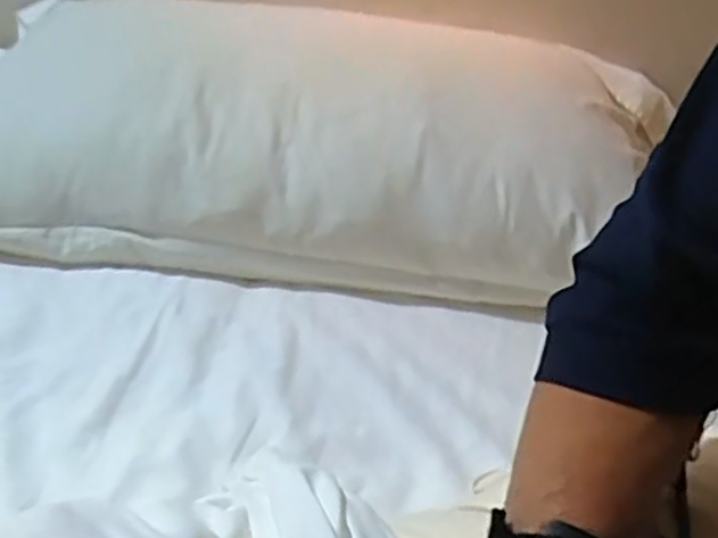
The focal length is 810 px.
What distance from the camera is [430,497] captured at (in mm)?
603

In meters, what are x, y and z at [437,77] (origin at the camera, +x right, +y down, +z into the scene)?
(0.079, -0.193, 0.824)

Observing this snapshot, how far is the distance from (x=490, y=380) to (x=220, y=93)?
391 mm

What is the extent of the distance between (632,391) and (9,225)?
590 mm

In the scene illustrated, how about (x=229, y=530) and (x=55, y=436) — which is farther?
(x=55, y=436)

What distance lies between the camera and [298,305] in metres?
0.750

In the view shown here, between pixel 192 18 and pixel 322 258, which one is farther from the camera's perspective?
pixel 192 18

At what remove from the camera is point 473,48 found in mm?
910

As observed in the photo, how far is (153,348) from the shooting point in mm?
678

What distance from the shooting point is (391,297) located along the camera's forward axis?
769 millimetres

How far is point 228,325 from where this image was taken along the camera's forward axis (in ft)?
2.339

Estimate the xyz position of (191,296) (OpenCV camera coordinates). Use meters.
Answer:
(-0.155, 0.025, 0.738)

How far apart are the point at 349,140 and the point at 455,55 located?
197mm

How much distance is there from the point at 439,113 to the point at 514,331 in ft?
0.707

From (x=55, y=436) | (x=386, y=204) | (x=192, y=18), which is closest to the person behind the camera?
(x=55, y=436)

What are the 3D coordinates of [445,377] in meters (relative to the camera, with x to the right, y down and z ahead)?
(0.073, 0.093, 0.703)

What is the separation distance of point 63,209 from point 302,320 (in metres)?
0.247

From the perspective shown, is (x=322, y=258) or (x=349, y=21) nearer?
(x=322, y=258)

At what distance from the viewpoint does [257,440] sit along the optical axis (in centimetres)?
61.9

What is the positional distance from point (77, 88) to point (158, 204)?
0.201 metres

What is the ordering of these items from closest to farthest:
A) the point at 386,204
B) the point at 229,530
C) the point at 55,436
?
the point at 229,530, the point at 55,436, the point at 386,204

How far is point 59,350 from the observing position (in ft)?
2.155

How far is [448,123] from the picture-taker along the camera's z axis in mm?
765
